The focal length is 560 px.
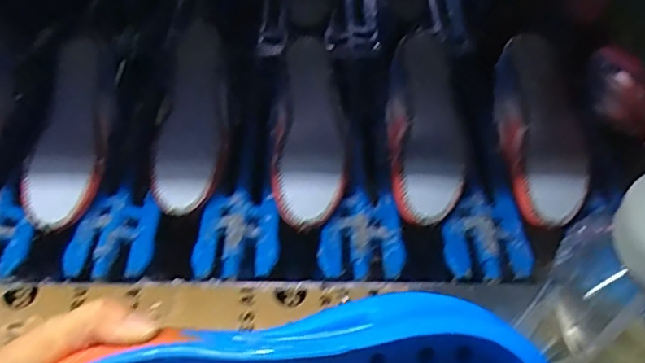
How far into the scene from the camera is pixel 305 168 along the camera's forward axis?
2.143 ft

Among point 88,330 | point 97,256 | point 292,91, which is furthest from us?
point 292,91

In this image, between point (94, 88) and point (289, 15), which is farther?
point (289, 15)

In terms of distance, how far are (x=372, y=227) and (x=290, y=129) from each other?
151mm

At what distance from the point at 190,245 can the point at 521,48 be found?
485 millimetres

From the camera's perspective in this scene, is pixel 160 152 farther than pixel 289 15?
No

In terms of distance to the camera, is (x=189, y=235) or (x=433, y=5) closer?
(x=189, y=235)

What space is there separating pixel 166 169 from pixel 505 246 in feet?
1.34

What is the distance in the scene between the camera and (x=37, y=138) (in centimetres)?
67.6

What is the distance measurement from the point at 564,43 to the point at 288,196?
1.453 ft

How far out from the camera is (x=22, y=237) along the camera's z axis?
655mm

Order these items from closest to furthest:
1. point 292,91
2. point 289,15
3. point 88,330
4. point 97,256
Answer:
point 88,330
point 97,256
point 292,91
point 289,15

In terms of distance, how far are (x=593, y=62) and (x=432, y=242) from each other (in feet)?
1.20

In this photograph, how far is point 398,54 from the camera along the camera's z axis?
2.423 feet

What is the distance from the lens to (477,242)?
639 millimetres

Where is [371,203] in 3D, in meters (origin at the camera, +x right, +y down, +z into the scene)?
(0.059, 0.027, 0.677)

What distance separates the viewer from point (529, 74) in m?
0.70

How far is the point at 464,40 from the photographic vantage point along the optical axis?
906 millimetres

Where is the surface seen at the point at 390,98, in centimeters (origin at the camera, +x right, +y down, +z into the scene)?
(8.9, -11.0, 74.3)

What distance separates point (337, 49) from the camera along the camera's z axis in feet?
2.90

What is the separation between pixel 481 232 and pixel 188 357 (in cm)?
46.9

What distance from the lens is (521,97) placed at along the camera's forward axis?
69.1 cm

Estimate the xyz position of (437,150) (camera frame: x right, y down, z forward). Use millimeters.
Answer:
(136, -37, 667)
